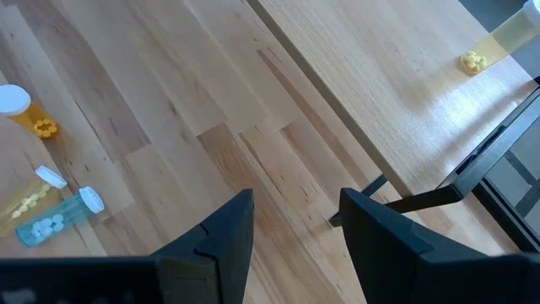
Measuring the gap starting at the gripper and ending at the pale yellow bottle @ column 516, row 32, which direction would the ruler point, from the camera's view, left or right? right
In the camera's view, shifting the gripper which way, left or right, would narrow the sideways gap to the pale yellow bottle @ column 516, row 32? right
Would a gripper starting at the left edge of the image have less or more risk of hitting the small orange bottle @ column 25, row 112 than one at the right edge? more
